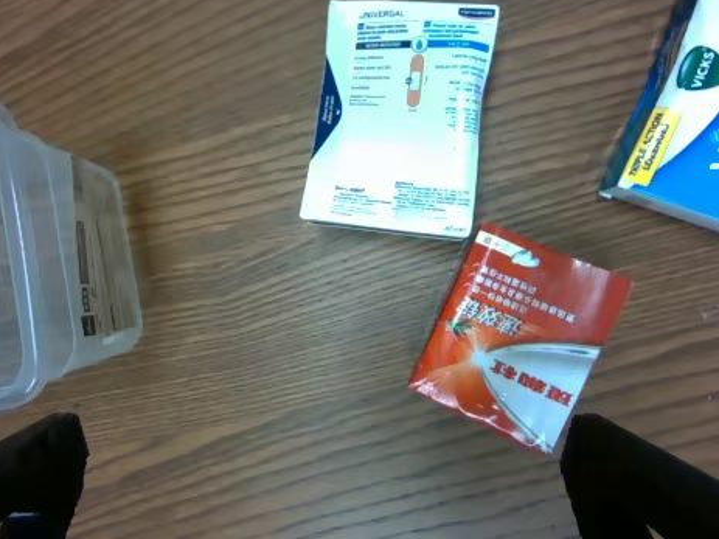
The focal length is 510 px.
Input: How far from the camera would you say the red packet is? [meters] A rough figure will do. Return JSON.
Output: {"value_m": 0.23}
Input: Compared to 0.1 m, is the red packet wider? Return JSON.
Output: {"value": false}
